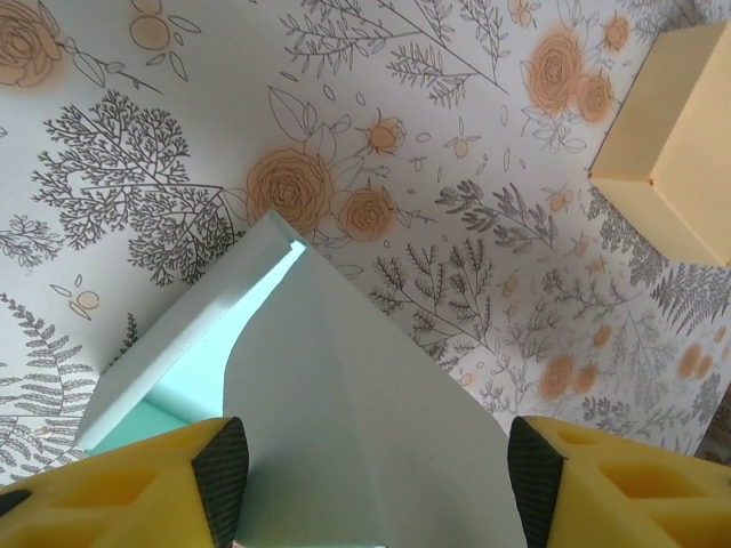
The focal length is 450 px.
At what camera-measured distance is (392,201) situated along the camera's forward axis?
0.227 m

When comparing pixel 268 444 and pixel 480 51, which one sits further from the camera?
pixel 480 51

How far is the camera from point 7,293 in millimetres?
159

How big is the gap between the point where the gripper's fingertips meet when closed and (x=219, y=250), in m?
0.126

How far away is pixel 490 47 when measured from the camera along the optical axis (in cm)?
22.9

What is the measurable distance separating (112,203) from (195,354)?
7.2 cm

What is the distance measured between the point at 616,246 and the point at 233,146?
0.945 ft

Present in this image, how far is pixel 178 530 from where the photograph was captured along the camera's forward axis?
64 millimetres

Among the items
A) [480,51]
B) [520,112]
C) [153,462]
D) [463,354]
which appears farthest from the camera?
[463,354]

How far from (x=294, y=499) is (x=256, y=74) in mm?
158

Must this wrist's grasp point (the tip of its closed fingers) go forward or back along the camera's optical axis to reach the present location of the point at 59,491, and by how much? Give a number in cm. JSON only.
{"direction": "back", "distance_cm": 3.0}

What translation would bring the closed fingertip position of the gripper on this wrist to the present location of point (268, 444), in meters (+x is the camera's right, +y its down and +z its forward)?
(-0.025, 0.004, 0.007)

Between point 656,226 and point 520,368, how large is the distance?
141 millimetres

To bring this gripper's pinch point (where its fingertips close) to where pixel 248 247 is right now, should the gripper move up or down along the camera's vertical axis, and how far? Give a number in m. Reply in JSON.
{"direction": "up", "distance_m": 0.045}

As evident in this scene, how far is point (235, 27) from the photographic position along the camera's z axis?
6.69 inches

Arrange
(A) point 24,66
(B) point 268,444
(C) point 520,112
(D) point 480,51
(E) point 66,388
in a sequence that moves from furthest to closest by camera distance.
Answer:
(C) point 520,112
(D) point 480,51
(E) point 66,388
(A) point 24,66
(B) point 268,444

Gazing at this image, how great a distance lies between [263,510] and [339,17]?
0.186 metres

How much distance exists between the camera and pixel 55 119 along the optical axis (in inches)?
5.96

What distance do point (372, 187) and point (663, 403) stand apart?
0.421 metres

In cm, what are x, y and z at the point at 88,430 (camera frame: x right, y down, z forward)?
(-9.8, 5.5, 15.4)

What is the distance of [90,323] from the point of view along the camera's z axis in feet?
0.575

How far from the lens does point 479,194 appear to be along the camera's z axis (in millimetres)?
254

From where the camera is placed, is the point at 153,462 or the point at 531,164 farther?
the point at 531,164

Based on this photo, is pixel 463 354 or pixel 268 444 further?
pixel 463 354

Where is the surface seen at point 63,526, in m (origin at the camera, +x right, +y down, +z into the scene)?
(-0.040, 0.033, 0.058)

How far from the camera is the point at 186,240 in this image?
0.184 m

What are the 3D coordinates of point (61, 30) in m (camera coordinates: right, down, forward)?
(-0.102, -0.081, 0.145)
